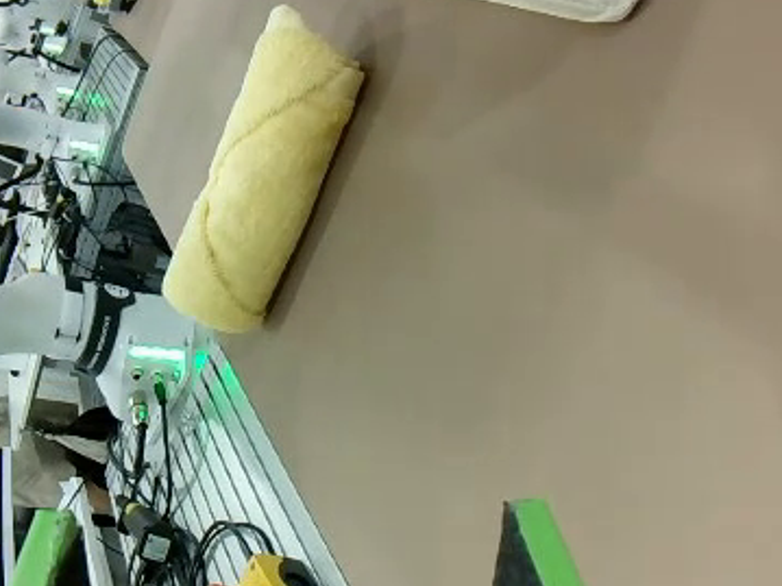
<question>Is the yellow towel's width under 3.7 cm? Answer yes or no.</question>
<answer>No</answer>
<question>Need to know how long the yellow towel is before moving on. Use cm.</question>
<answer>21.8</answer>
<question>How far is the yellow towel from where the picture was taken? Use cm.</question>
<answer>52.0</answer>
